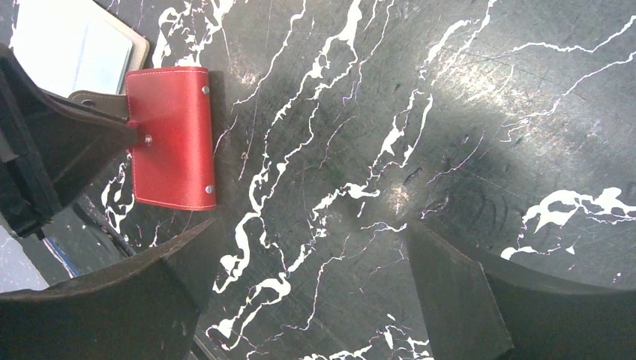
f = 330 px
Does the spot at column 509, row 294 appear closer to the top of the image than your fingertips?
No.
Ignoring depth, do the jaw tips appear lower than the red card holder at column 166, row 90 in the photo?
Yes.
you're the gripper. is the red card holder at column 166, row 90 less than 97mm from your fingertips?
No.
